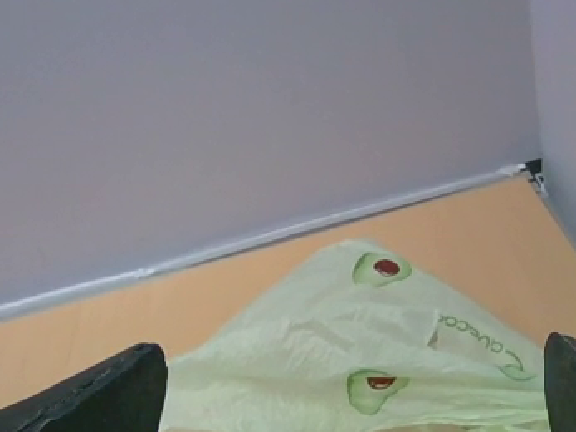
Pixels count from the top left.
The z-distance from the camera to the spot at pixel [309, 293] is 525 millimetres.
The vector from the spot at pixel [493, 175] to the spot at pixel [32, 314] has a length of 631 millimetres.
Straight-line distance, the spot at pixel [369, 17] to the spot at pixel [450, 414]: 475 millimetres.
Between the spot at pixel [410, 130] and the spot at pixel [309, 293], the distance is 365 millimetres.
